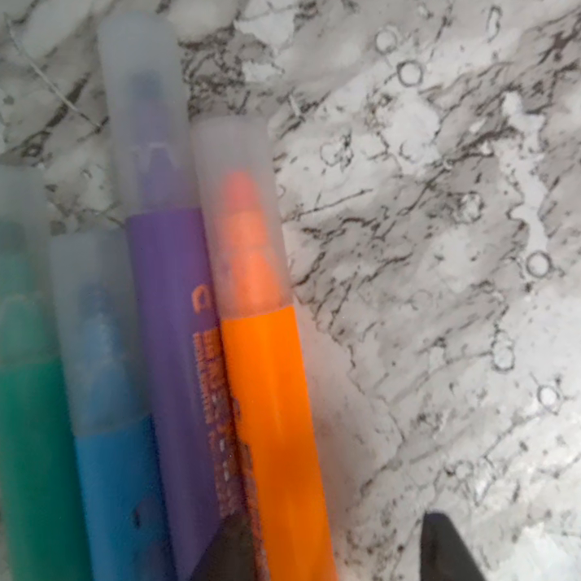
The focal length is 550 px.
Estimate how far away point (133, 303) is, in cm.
10.8
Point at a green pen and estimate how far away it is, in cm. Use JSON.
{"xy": [5, 225], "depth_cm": 11.3}
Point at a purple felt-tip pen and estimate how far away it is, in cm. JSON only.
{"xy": [168, 235], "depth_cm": 10.6}
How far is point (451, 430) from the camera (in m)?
0.117
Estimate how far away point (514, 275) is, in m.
0.117
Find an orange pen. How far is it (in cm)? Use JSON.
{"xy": [298, 578], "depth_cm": 10.4}
